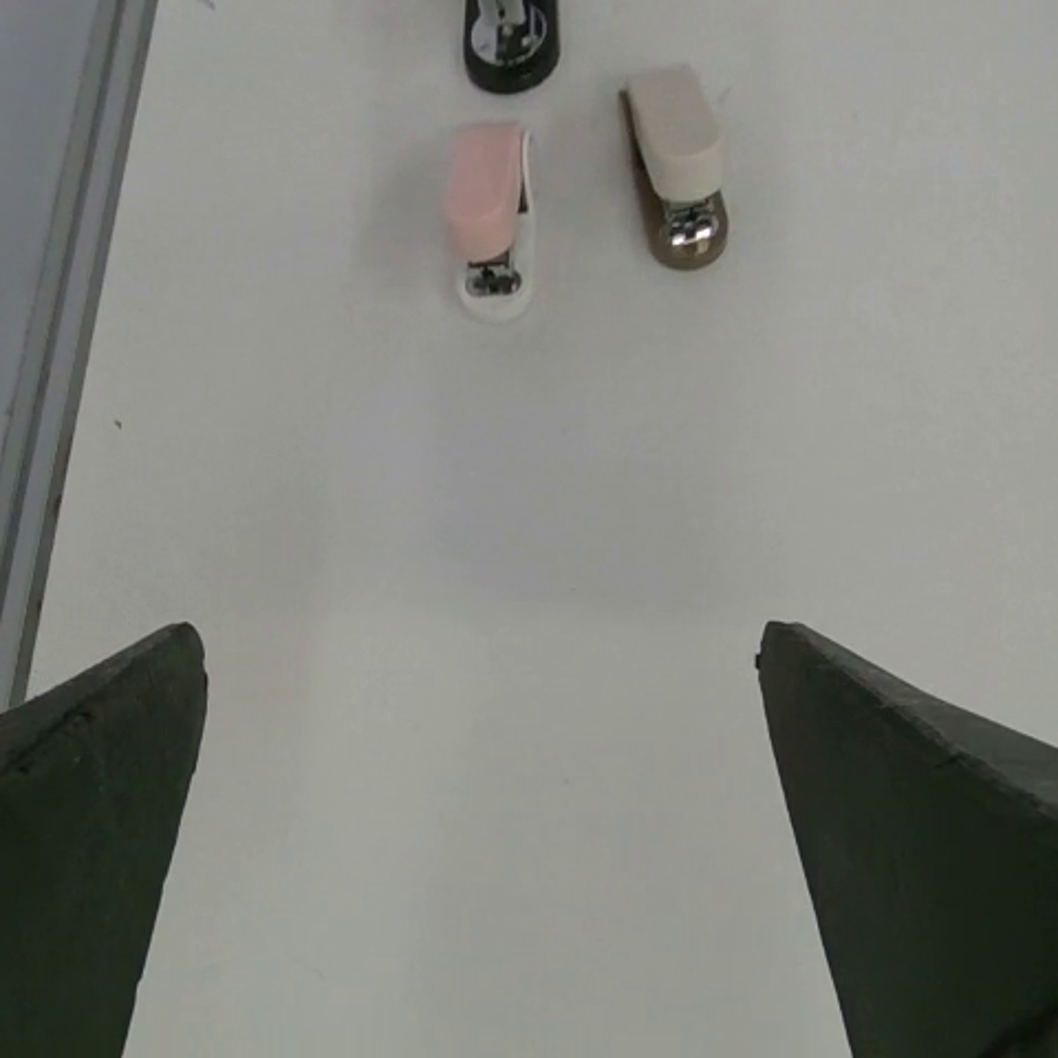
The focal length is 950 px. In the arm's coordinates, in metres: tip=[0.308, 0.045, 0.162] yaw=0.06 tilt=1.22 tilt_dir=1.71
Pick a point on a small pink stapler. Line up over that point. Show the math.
Small pink stapler: at (488, 221)
Where the gripper would land: (589, 748)
Gap right in the picture ~ -0.021 m
Gap up in the picture ~ 0.158 m
Picture right, in the arm's axes = (cos(yaw), sin(yaw)) = (cos(0.06), sin(0.06)) = (0.998, 0.060)
Picture up, in the arm's axes = (-sin(yaw), cos(yaw)) = (-0.060, 0.998)
Move = gap right * picture right + gap up * picture up = -0.021 * (0.998, 0.060) + 0.158 * (-0.060, 0.998) = (-0.030, 0.156) m
New position = tip + move = (0.308, 0.045) + (-0.030, 0.156) = (0.278, 0.201) m
Distance to move = sqrt((-0.030)**2 + 0.156**2) = 0.159 m
Lined up to begin with (within 0.02 m)? 0.159 >= 0.02, so no
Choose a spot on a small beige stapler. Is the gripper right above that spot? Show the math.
Small beige stapler: at (677, 166)
Where the gripper would land: (589, 748)
Gap right in the picture ~ 0.039 m
Gap up in the picture ~ 0.167 m
Picture right, in the arm's axes = (cos(yaw), sin(yaw)) = (cos(0.06), sin(0.06)) = (0.998, 0.060)
Picture up, in the arm's axes = (-sin(yaw), cos(yaw)) = (-0.060, 0.998)
Move = gap right * picture right + gap up * picture up = 0.039 * (0.998, 0.060) + 0.167 * (-0.060, 0.998) = (0.029, 0.169) m
New position = tip + move = (0.308, 0.045) + (0.029, 0.169) = (0.337, 0.214) m
Distance to move = sqrt(0.029**2 + 0.169**2) = 0.171 m
Lined up (within 0.02 m)? 0.171 >= 0.02, so no
